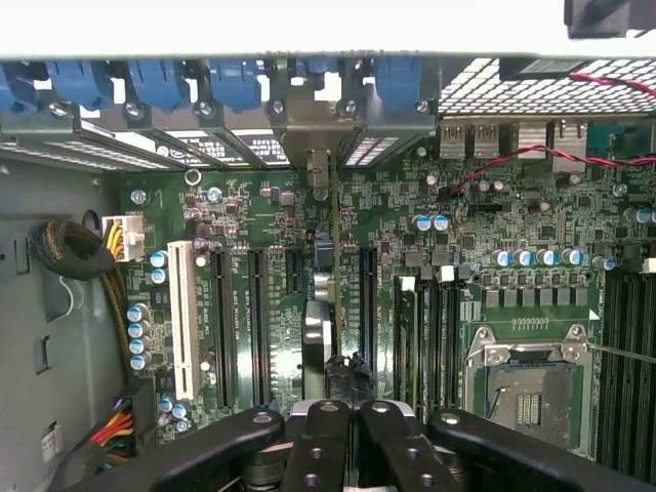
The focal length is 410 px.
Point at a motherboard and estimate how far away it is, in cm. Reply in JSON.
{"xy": [467, 296], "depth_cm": 23.1}
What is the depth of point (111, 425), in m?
0.196
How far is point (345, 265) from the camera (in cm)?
22.7
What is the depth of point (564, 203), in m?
0.228
